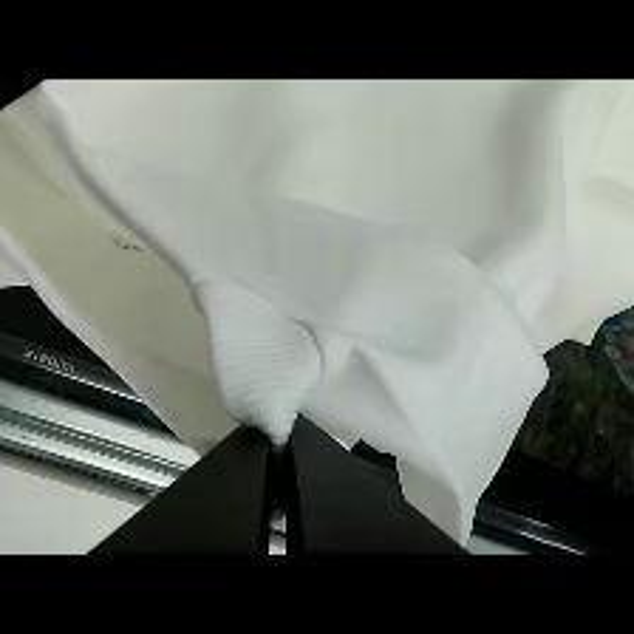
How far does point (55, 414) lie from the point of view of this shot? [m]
0.383 meters
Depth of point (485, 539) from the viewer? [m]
0.463 meters
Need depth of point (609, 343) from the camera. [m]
0.439 meters
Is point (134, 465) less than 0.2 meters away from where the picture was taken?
no
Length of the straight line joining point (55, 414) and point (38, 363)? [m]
0.032 meters
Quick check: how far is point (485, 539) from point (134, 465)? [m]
0.253 meters
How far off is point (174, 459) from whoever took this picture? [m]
0.400 meters
